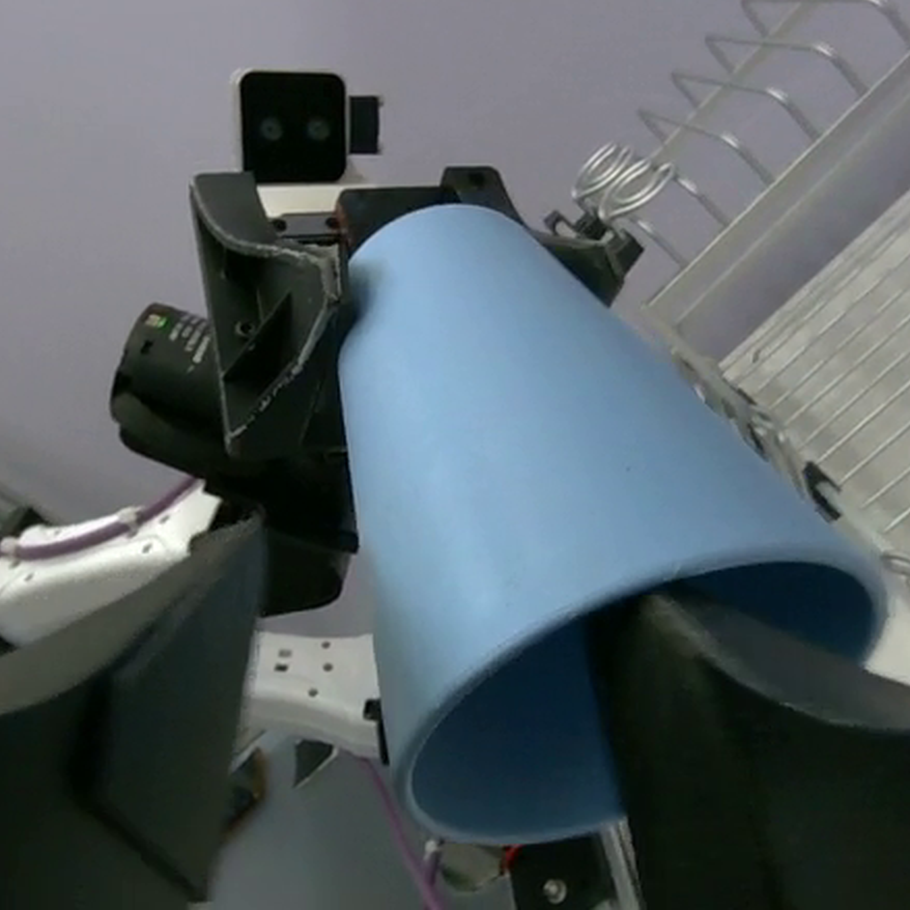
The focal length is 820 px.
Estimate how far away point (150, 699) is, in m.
0.092
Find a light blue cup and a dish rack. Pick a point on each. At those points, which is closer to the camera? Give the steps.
Light blue cup: pixel (542, 473), depth ≈ 12.3 cm
Dish rack: pixel (900, 386), depth ≈ 53.5 cm
Depths: 12.3 < 53.5
Answer: light blue cup
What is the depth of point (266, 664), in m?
0.515
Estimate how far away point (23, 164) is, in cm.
63.3
